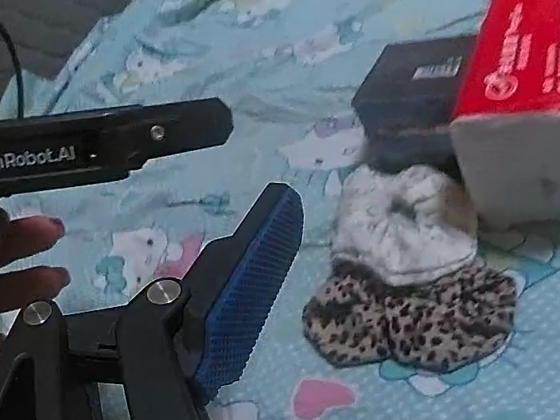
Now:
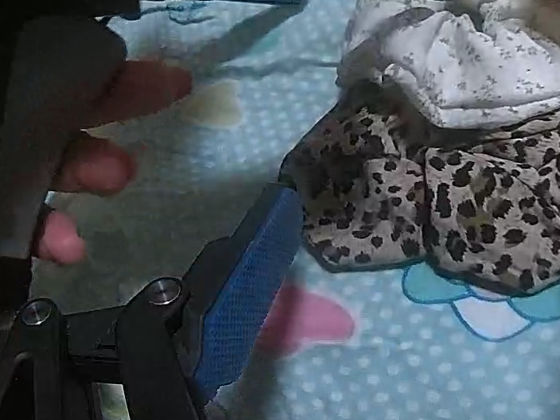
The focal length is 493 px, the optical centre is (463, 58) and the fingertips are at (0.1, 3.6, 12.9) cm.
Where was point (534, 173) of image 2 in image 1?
[444, 307]
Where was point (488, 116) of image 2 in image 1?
[417, 278]
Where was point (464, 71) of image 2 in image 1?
[401, 254]
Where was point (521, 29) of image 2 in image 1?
[436, 222]
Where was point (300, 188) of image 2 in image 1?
[315, 324]
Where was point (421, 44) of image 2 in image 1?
[376, 240]
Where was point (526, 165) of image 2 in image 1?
[440, 302]
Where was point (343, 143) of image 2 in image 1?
[338, 297]
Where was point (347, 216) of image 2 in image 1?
[344, 337]
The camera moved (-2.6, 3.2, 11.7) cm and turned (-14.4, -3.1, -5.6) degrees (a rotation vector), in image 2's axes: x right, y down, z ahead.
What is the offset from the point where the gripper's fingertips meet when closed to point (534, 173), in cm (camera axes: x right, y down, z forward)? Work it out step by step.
In image 1: (444, 307)
Lens distortion: too large to triangulate
Depth ≈ 13.5 cm
Right of the camera = (x − centre x) × depth / focal length = (534 − 463) × 13.5 / 493 = 1.9 cm
Down from the camera = (y − centre y) × depth / focal length = (173 − 58) × 13.5 / 493 = 3.1 cm
From the fingertips = (right, down, depth) − fingertips = (1.9, 3.1, 13.5) − (0.1, 3.6, 12.9) = (1.8, -0.5, 0.6) cm
Is that point where the fingertips would close? maybe
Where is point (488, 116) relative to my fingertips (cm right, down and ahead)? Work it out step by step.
In image 1: (417, 278)
Lens distortion: too large to triangulate
Depth ≈ 14.4 cm
Right of the camera = (x − centre x) × depth / focal length = (488 − 463) × 14.4 / 493 = 0.7 cm
Down from the camera = (y − centre y) × depth / focal length = (116 − 58) × 14.4 / 493 = 1.7 cm
From the fingertips = (right, down, depth) − fingertips = (0.7, 1.7, 14.4) − (0.1, 3.6, 12.9) = (0.6, -1.9, 1.5) cm
Is that point where the fingertips would close? no
